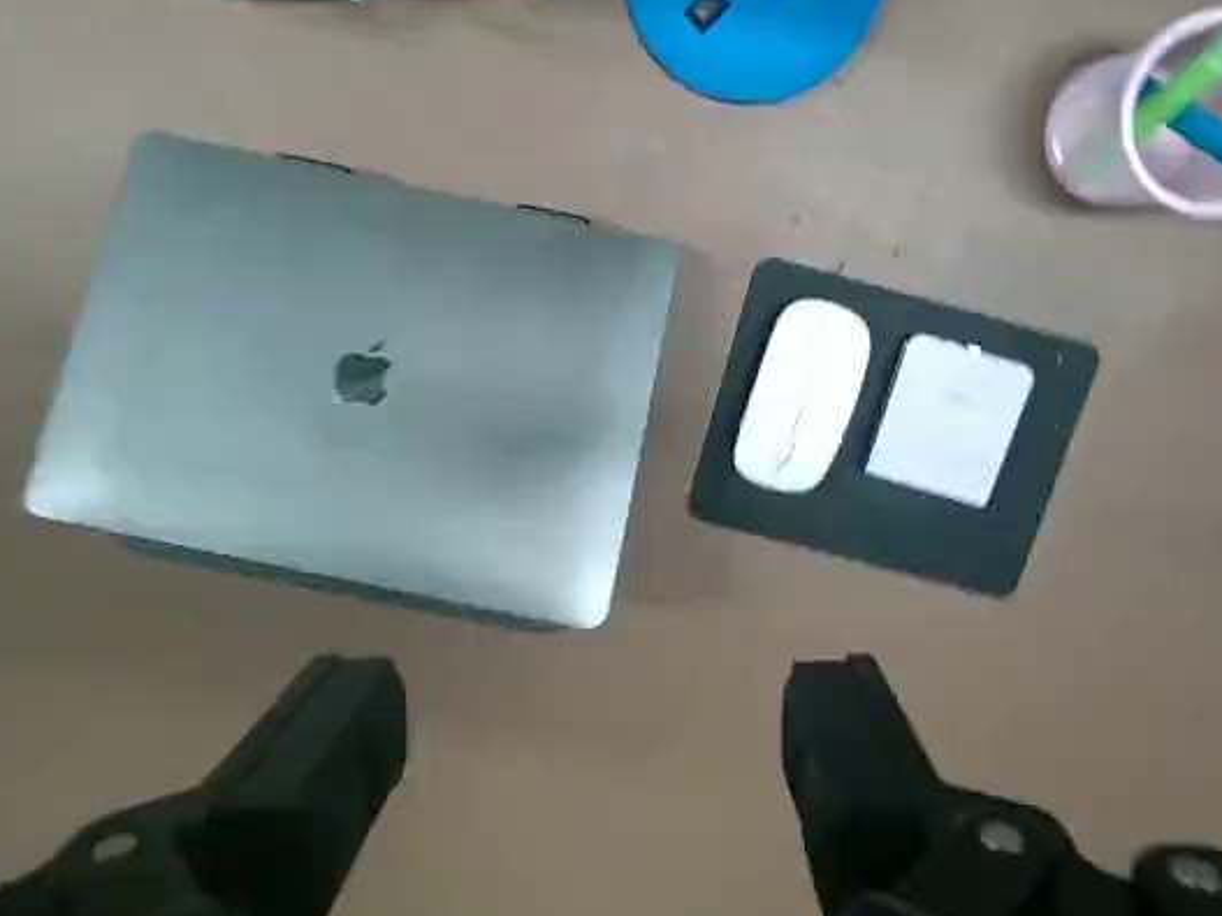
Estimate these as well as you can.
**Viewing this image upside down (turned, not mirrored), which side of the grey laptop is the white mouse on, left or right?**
Left

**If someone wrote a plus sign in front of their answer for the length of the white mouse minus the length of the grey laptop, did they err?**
Yes

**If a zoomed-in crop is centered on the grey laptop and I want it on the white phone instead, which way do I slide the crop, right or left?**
Right

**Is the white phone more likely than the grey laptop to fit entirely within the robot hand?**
Yes

